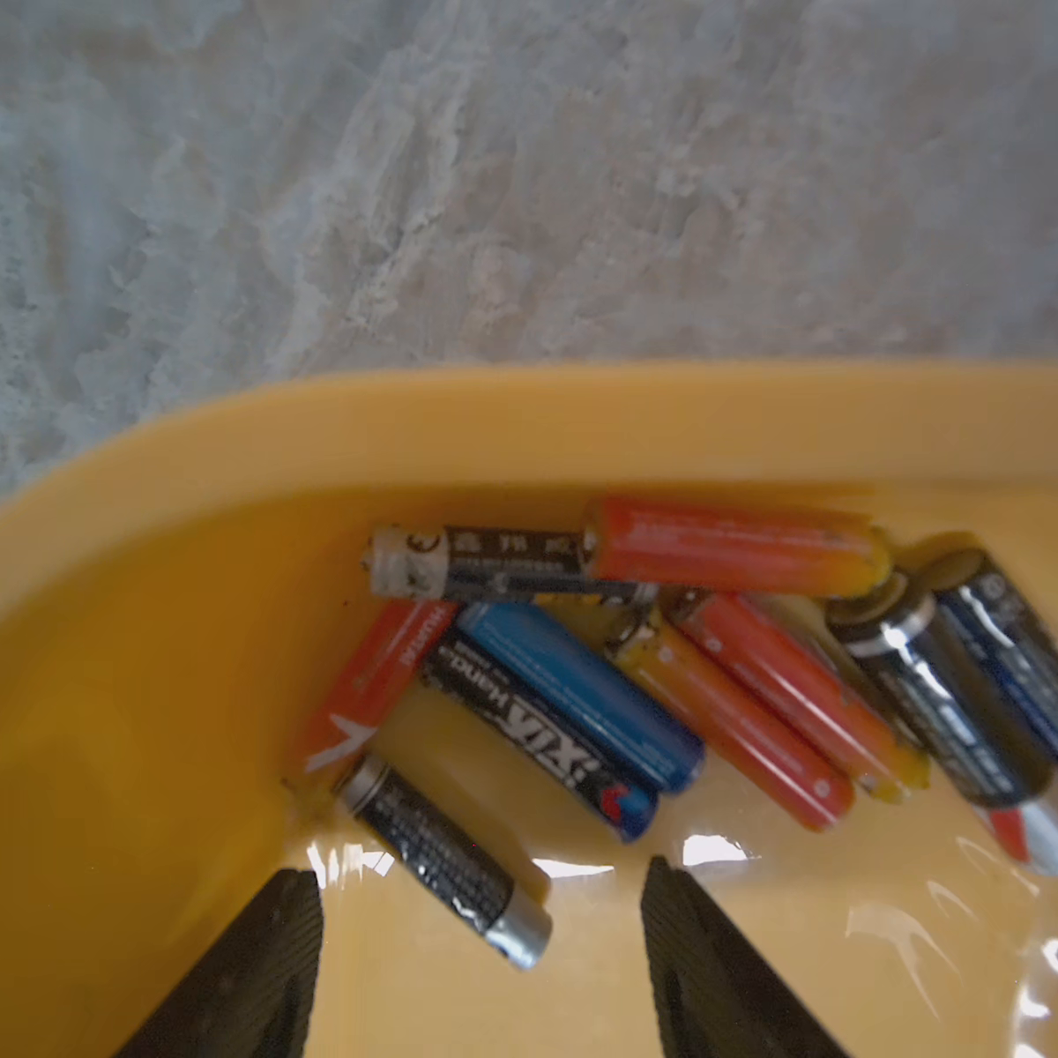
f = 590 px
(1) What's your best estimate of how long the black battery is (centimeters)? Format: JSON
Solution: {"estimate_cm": 4.4}
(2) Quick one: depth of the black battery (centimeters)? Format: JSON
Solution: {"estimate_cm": 9.9}
